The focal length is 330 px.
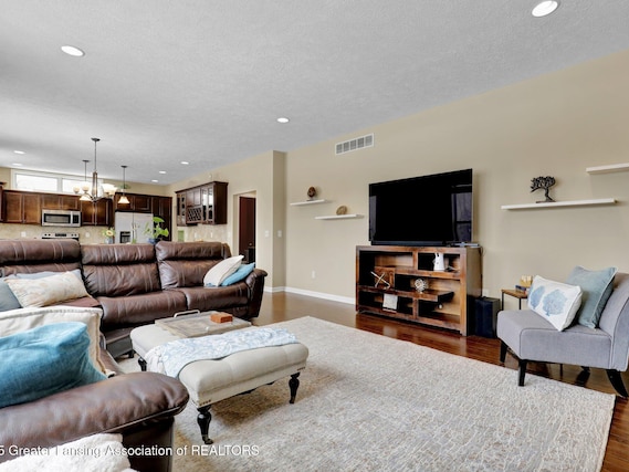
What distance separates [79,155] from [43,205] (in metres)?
2.64

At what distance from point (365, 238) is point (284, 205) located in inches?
84.0

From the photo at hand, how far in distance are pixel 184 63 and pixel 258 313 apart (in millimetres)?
2801

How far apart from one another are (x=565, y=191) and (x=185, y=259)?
4.26m

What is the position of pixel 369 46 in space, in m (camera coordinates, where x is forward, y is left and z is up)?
(2.87, -0.49, 1.68)

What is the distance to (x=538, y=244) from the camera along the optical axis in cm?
331

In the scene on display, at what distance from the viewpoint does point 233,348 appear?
192 centimetres

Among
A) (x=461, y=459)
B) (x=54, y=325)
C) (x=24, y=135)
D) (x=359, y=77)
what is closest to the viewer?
(x=54, y=325)

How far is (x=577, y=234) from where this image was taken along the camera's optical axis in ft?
10.0

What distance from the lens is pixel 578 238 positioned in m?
3.06

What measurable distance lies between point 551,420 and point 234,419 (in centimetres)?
181

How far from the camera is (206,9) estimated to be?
2442 millimetres

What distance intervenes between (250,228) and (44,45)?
17.2 ft

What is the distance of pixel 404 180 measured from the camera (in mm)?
4210

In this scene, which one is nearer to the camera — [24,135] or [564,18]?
[564,18]

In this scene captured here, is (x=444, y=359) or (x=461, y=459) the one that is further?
(x=444, y=359)

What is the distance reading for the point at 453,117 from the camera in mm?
3999

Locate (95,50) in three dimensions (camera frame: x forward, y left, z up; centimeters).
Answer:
(298, 194, 165)

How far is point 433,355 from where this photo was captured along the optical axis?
2834 millimetres

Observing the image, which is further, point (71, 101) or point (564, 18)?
point (71, 101)

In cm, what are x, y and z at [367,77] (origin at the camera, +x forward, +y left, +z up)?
(343, -57, 168)

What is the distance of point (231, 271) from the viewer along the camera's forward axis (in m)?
3.91

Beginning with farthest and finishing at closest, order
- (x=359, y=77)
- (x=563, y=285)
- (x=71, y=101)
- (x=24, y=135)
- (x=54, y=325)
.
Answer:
(x=24, y=135), (x=71, y=101), (x=359, y=77), (x=563, y=285), (x=54, y=325)
